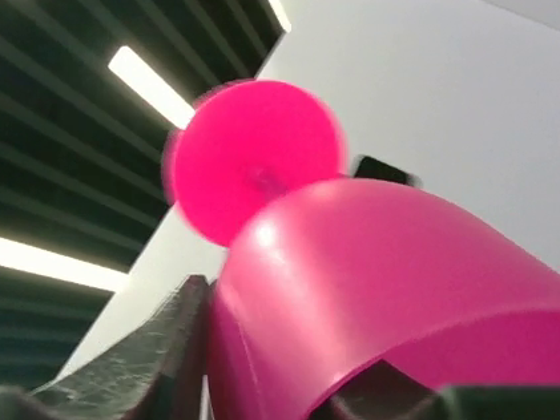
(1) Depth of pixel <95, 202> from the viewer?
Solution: 262.1 cm
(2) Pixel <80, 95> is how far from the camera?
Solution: 215.2 cm
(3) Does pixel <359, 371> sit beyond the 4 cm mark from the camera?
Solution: yes
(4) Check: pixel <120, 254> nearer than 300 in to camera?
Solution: yes
